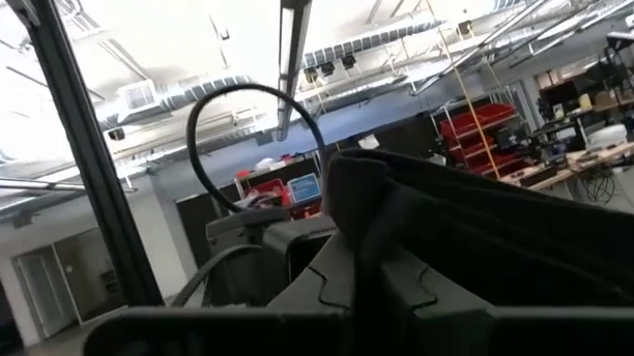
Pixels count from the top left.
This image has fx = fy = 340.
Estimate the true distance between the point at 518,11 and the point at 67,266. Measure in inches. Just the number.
287.5
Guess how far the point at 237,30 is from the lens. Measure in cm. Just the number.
339.2
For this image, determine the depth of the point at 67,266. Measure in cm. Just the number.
481.6
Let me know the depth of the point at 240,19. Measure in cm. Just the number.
323.7
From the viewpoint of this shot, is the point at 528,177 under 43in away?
no
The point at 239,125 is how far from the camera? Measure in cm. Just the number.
495.7
